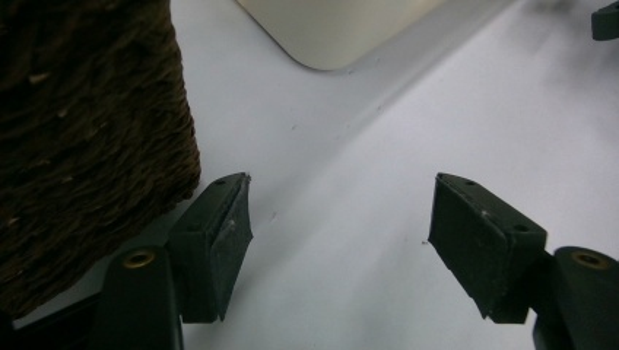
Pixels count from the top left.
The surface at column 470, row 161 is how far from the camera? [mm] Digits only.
180

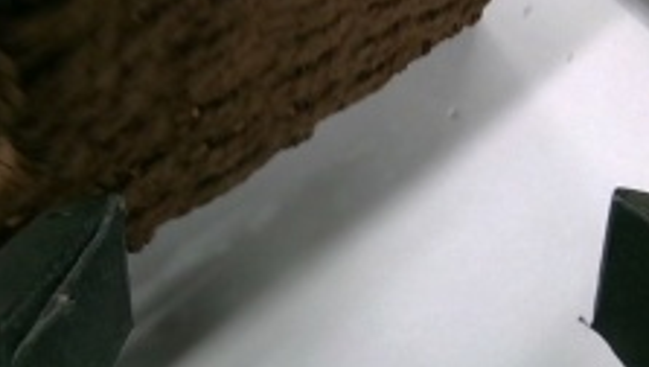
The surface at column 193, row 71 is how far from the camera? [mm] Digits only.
111

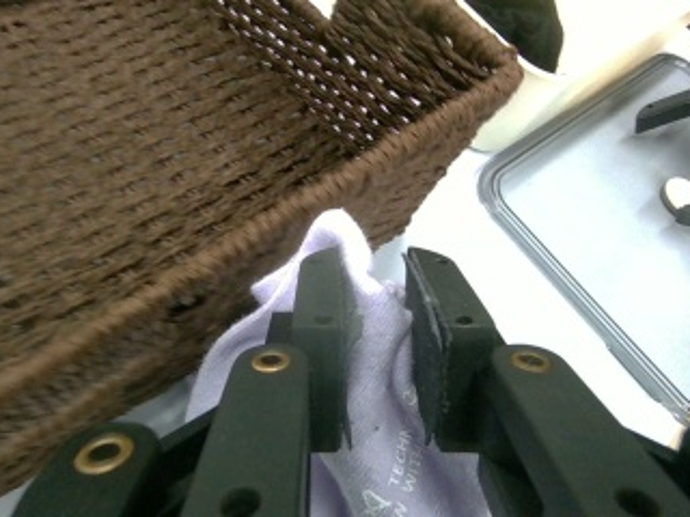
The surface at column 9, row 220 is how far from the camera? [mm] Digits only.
216

